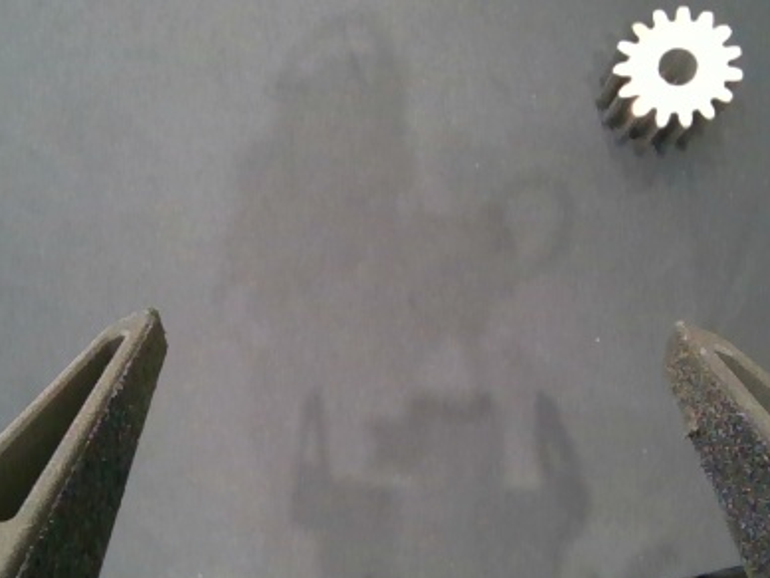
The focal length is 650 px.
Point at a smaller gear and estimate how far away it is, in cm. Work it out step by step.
Pixel: (671, 76)
Edge pixels: (620, 56), (731, 98)
Span in the image = √((731 − 620)² + (98 − 56)²) = 119 px
True span ≈ 4.8 cm
Distance from the camera = focal length × true span ÷ span in the image = 650 × 4.8 ÷ 119 = 26.2 cm
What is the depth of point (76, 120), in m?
0.325
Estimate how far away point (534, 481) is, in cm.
29.7
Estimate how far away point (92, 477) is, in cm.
9.1
